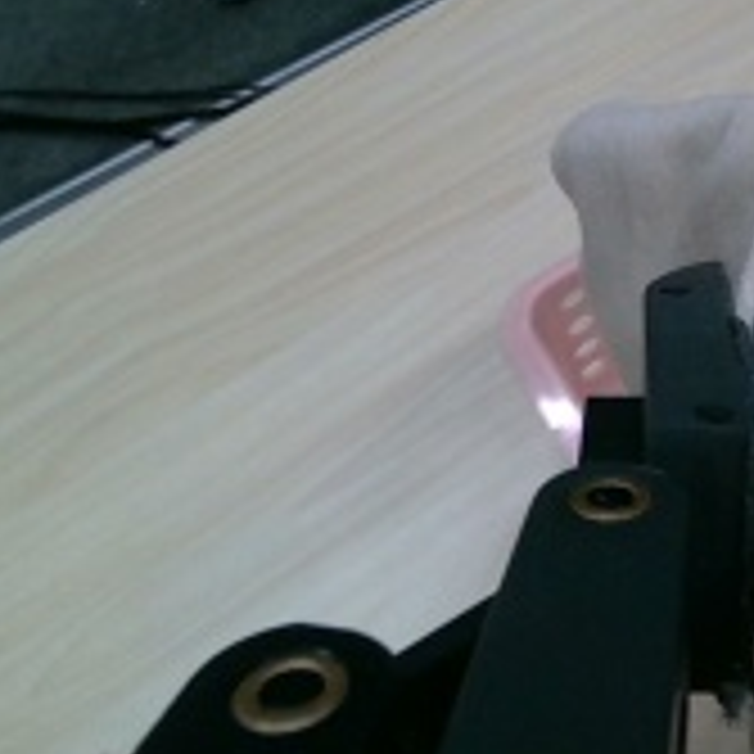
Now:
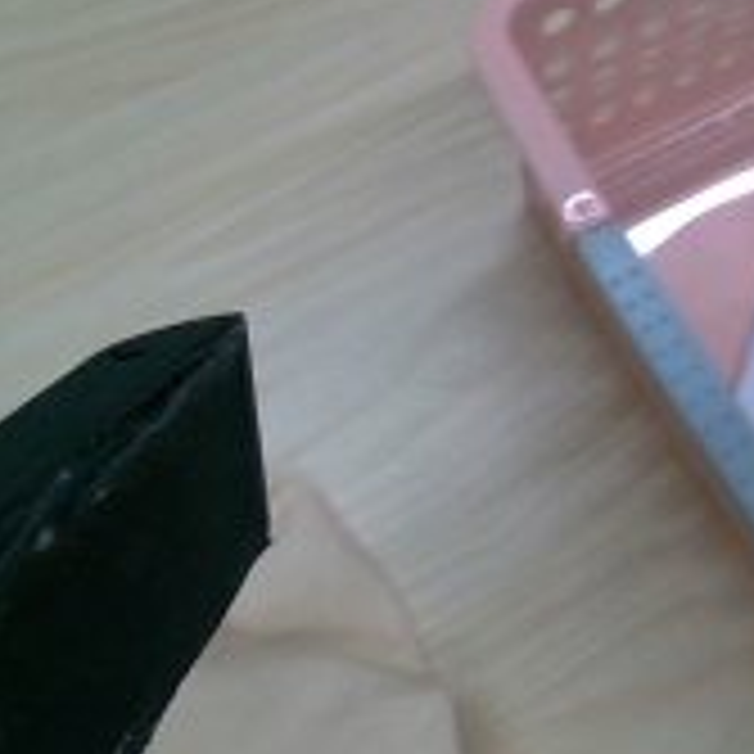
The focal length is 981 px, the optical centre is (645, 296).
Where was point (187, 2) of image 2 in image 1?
[282, 278]
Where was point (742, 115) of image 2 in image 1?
hidden
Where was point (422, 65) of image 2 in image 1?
[477, 308]
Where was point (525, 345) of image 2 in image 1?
hidden
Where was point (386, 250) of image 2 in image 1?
[461, 478]
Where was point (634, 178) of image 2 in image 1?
hidden
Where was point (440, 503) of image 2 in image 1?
hidden
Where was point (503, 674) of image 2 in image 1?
out of view
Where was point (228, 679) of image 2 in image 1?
out of view
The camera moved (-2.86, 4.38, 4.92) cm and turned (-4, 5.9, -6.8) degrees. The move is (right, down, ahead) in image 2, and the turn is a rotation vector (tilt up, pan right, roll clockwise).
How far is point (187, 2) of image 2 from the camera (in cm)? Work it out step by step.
Same point in image 1: (282, 278)
Lens distortion: small
With the camera's turn undone = (282, 278) rotated by (4, -5.9, 6.8) degrees = (169, 156)
Shift in y = 156 - 2 = 154 px
Pixels from centre = 156 - 296 = -140 px
Depth = (focal length · move down - pixels from centre · move ahead) / shift = (981 · 4.38 - (-140) · 4.92) / 154 = (4296.78 - (-688.8)) / 154 = 4985.58 / 154 = 32.4 cm
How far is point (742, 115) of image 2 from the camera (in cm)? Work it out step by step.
Same point in image 1: hidden, so can't triangulate
Estimated depth ≈ 31.9 cm
